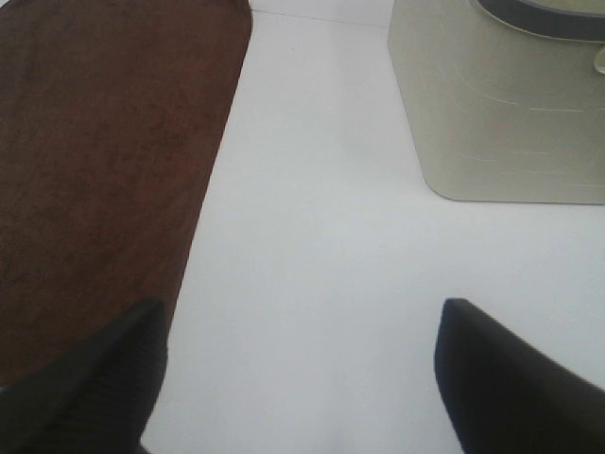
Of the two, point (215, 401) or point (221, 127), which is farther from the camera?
point (221, 127)

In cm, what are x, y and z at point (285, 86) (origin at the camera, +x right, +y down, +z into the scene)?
(-2.1, -14.8, 56.2)

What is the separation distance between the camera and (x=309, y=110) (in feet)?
1.765

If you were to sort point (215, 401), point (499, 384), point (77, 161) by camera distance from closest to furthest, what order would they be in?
point (499, 384) < point (215, 401) < point (77, 161)

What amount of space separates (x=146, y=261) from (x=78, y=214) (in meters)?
0.082

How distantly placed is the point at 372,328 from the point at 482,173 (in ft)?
0.579

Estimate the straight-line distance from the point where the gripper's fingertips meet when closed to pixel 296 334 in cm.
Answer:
25.9

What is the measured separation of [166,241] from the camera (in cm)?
41.4

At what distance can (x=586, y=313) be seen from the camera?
400 mm

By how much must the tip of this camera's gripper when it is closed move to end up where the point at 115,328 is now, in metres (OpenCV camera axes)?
(-0.039, -0.007, -0.022)

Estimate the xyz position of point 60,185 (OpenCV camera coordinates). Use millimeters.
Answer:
(-225, -23, 444)

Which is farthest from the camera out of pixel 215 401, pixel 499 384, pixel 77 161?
pixel 77 161

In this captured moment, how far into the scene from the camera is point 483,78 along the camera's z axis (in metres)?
0.362

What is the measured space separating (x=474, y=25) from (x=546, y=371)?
0.325m

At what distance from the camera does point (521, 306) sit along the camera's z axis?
0.400 metres

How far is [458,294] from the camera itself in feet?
1.320

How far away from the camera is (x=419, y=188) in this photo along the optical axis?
47.4 cm

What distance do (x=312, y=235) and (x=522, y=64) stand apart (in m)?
0.214

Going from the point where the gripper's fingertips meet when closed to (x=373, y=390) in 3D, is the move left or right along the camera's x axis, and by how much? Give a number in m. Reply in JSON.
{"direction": "right", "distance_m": 0.052}

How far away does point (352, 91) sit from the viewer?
564 mm

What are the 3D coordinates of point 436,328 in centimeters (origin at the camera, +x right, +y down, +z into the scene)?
(10.7, 9.5, 38.2)

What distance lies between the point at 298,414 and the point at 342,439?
0.034 metres

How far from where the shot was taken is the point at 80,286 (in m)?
0.383

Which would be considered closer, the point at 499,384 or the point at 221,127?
the point at 499,384

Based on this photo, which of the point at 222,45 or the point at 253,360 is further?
the point at 222,45

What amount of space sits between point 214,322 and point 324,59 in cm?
37.6

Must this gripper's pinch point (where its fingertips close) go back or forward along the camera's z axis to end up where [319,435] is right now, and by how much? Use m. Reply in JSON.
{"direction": "forward", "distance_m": 0.207}
